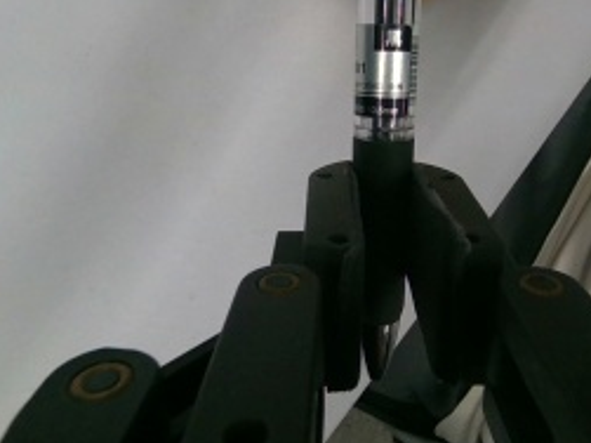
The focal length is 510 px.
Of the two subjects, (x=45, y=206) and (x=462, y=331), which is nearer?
(x=462, y=331)

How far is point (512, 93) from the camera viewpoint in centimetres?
23.9

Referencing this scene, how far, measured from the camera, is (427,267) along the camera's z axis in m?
0.091

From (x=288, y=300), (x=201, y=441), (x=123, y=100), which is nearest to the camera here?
(x=201, y=441)

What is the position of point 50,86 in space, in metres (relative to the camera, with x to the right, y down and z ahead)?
(-0.095, -0.053, 0.208)

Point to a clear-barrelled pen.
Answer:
(384,50)

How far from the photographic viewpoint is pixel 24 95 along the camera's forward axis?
0.208m

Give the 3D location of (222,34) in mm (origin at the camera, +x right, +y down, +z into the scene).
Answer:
(-30, -78, 213)

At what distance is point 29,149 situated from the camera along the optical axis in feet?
0.697

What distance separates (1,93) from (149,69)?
0.056m

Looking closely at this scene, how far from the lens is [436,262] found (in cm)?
8.6

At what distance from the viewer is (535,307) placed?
67 millimetres

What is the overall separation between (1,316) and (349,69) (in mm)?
181

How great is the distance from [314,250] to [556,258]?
0.269 meters

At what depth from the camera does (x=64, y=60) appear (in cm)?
20.7

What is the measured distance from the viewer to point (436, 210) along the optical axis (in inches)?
3.45

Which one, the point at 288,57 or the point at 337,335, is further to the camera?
the point at 288,57

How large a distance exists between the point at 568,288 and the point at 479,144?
0.186 m
